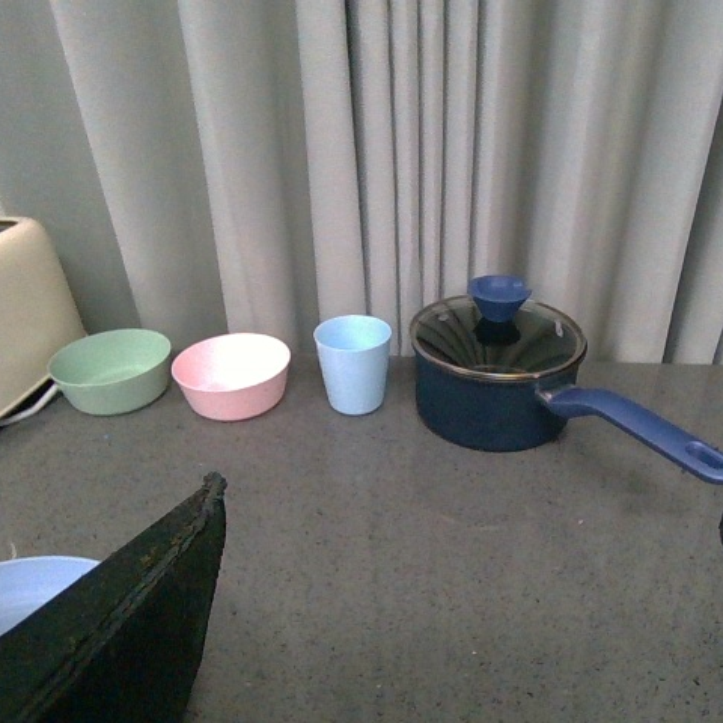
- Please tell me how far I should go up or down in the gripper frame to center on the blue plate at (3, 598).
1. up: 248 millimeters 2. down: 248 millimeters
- 2.
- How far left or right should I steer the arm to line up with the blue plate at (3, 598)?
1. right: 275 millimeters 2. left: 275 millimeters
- 2.
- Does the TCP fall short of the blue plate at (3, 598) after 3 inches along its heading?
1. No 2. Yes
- 2.
